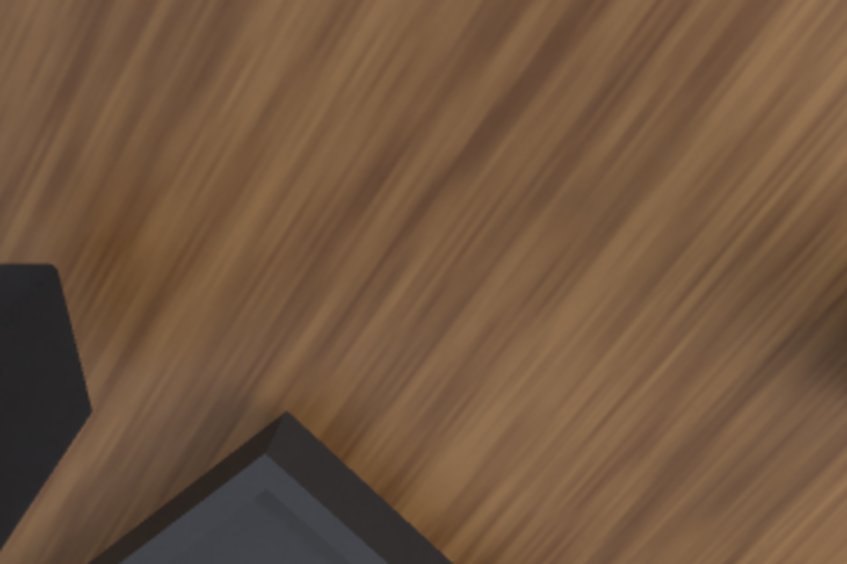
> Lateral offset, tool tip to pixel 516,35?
0.5 cm to the right.
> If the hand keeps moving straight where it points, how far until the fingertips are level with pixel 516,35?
0.8 cm.
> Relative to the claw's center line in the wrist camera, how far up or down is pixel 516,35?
3.8 cm up.
